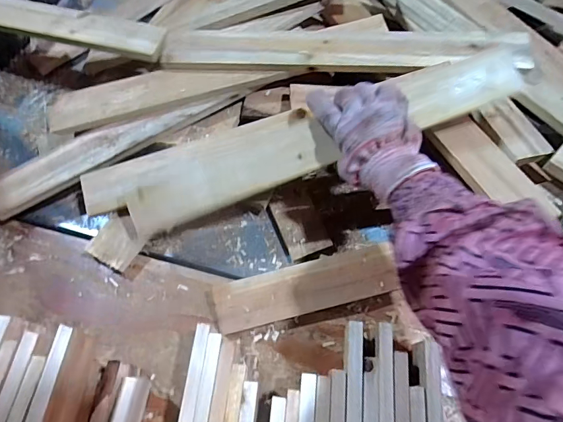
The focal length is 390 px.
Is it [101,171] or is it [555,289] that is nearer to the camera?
[555,289]

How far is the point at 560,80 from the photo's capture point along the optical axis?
54.7 cm

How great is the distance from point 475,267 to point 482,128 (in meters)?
0.309

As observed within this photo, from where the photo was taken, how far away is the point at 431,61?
0.517m

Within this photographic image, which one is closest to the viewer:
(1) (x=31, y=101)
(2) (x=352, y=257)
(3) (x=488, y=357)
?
(3) (x=488, y=357)

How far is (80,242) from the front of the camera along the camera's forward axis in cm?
53.8

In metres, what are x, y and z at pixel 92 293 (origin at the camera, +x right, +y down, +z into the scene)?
(-0.249, 0.109, 0.504)

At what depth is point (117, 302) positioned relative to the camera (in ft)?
1.636

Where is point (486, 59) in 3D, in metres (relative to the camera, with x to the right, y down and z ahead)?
(0.232, -0.172, 0.440)

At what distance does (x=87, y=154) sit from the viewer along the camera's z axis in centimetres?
54.3

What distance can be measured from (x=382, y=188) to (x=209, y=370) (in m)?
0.261

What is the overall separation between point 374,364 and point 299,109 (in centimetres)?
32.2

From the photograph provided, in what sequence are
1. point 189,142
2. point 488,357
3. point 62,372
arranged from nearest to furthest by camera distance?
point 488,357 → point 62,372 → point 189,142

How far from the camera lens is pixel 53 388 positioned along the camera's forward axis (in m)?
0.347

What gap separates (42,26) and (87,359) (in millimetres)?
495

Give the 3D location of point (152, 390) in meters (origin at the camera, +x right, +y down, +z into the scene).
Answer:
(-0.151, 0.211, 0.451)

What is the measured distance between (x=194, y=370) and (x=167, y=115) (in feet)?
1.132

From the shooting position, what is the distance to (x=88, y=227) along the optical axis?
22.03 inches

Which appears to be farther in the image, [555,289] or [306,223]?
[306,223]

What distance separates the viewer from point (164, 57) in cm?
55.5

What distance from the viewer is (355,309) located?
0.488m

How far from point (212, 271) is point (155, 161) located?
16.7cm
